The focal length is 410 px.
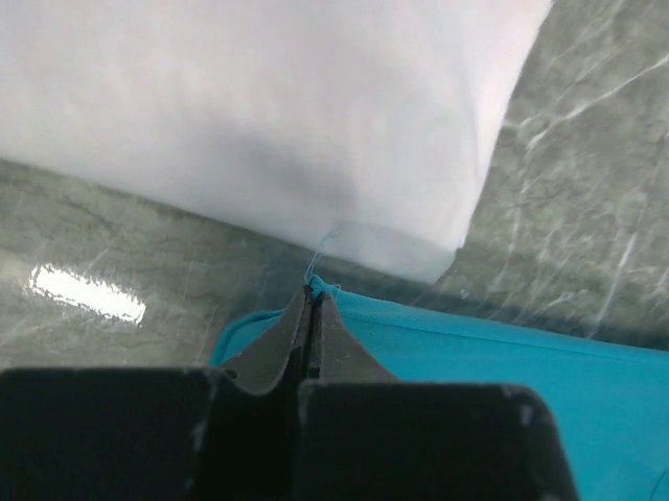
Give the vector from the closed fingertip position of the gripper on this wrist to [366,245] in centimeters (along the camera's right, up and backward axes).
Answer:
(2.5, 2.2, -9.2)

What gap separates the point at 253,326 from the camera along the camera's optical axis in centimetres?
24.3

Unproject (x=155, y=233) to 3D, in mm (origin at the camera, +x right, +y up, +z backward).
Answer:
(-94, 11, -216)

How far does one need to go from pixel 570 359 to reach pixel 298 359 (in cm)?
31.0

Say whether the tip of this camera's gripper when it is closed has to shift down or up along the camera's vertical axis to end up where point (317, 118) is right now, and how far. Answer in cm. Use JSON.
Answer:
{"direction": "up", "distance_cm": 8.6}

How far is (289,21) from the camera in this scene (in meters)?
0.195

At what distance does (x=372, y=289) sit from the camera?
10.56 inches

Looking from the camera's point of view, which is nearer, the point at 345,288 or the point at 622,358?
the point at 345,288

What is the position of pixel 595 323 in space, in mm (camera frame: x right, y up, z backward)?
(225, -60, -348)

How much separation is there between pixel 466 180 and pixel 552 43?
12.4 cm

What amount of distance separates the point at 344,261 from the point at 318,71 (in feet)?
0.363

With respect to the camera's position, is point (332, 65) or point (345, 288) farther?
point (345, 288)

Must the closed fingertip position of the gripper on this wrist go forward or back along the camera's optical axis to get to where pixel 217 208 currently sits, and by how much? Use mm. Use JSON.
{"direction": "forward", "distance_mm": 57}

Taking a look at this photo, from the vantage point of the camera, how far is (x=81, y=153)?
7.10 inches

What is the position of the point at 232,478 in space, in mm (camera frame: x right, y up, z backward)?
(-11, -25, -44)

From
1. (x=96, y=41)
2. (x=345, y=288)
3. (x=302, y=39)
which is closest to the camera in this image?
(x=96, y=41)

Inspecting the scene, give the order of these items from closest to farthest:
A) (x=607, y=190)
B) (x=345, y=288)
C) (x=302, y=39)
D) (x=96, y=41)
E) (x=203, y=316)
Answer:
(x=96, y=41) → (x=302, y=39) → (x=203, y=316) → (x=345, y=288) → (x=607, y=190)

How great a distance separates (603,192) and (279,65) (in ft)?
0.893

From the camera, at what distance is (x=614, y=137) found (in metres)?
0.311

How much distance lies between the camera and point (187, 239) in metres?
0.222

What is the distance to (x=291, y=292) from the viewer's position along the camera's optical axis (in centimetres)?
24.9

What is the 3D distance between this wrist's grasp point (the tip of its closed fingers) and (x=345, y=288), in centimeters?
11.3

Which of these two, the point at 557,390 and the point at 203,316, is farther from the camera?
the point at 557,390

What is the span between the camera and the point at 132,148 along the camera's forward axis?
0.185m

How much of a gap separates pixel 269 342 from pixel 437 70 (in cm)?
19.2

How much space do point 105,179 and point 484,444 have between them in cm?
20.2

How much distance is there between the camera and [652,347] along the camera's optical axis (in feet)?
1.256
